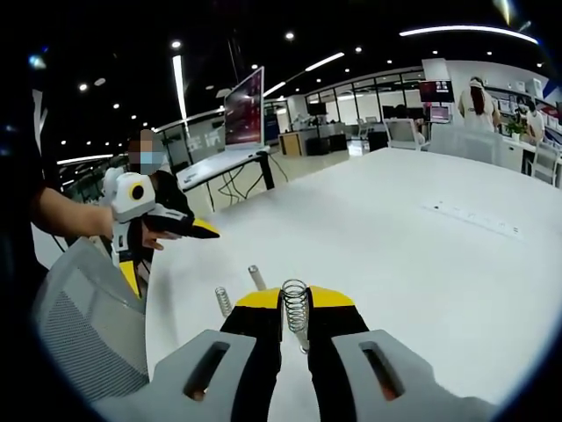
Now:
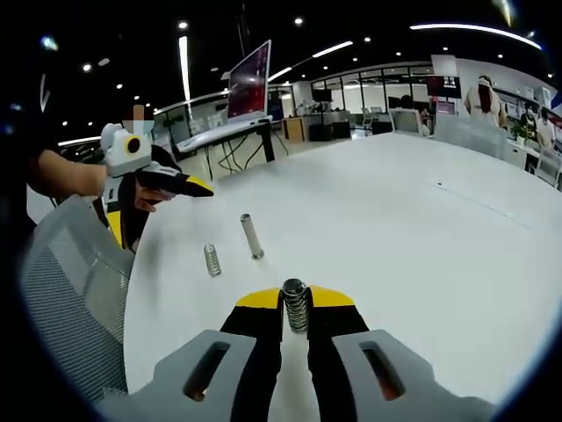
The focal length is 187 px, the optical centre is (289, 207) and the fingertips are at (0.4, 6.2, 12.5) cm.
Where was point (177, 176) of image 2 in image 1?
[183, 219]
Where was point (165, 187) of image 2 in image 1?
[172, 230]
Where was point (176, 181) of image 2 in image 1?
[183, 225]
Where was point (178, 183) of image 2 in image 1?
[184, 226]
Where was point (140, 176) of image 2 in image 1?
[146, 219]
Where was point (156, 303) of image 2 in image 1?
[175, 342]
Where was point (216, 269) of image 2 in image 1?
[227, 308]
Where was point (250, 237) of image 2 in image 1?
[258, 283]
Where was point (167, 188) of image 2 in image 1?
[173, 231]
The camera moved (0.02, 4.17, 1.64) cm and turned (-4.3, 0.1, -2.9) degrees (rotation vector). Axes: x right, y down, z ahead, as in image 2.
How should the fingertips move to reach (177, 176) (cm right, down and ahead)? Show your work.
Same point in image 1: (183, 219)
Lens distortion: too large to triangulate
Depth by eye ≈ 24.2 cm
Right of the camera ≈ -16.7 cm
Down from the camera ≈ -4.7 cm
From the fingertips = (right, down, depth) − fingertips = (-16.7, -4.7, 24.2) − (0.4, 6.2, 12.5) = (-17.1, -10.9, 11.7) cm
Between the fingers? no
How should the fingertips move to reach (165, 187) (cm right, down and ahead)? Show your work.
Same point in image 1: (172, 230)
Lens distortion: too large to triangulate
Depth by eye ≈ 24.0 cm
Right of the camera ≈ -19.0 cm
Down from the camera ≈ -3.0 cm
From the fingertips = (right, down, depth) − fingertips = (-19.0, -3.0, 24.0) − (0.4, 6.2, 12.5) = (-19.4, -9.2, 11.5) cm
Between the fingers? no
